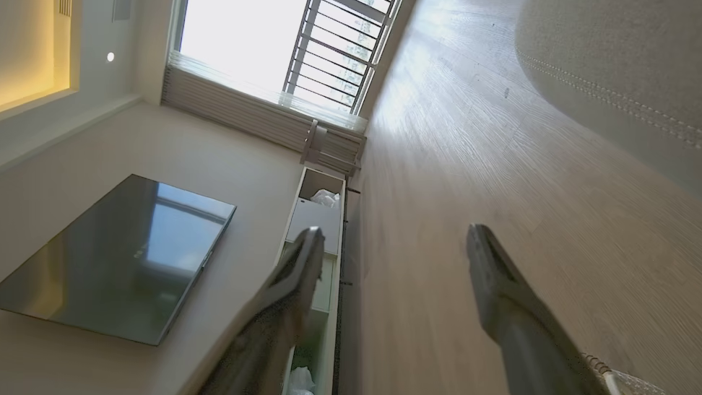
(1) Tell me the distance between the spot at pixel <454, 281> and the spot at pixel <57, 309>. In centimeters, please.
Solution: 170.5
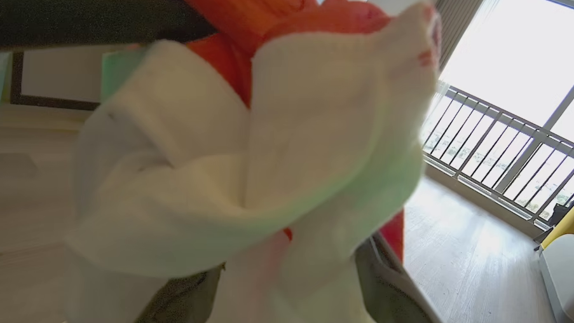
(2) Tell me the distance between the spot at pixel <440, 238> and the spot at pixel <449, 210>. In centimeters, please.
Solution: 76.5
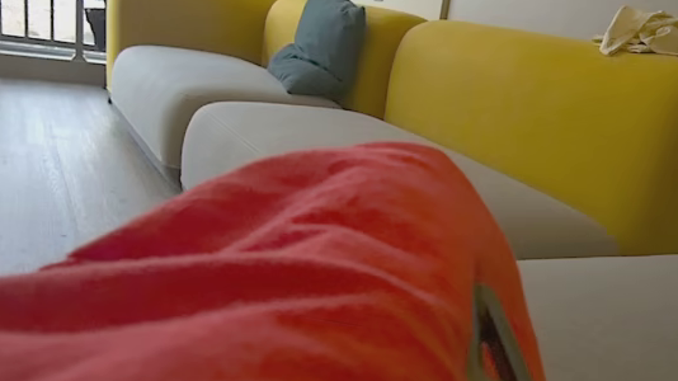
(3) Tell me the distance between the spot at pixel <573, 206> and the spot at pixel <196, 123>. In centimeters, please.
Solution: 98.5
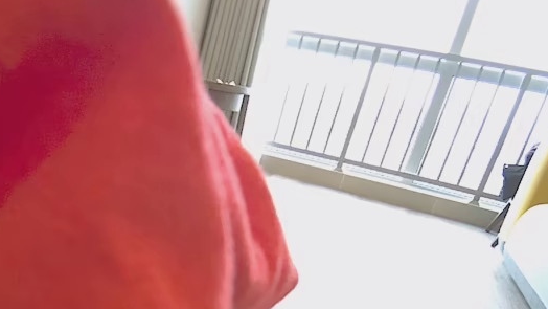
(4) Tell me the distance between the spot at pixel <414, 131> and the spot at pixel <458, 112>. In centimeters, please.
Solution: 25.8
